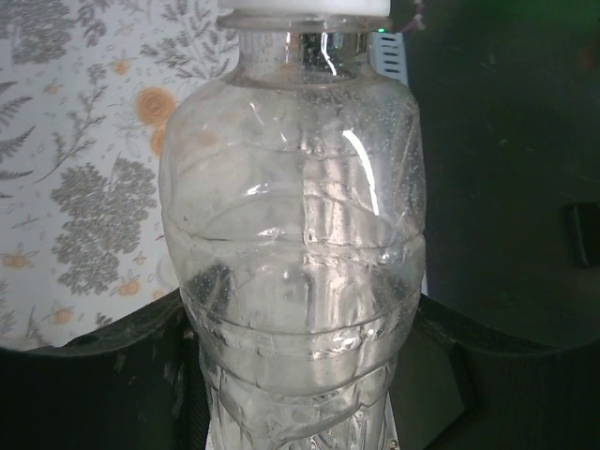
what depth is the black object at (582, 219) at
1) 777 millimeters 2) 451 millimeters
2

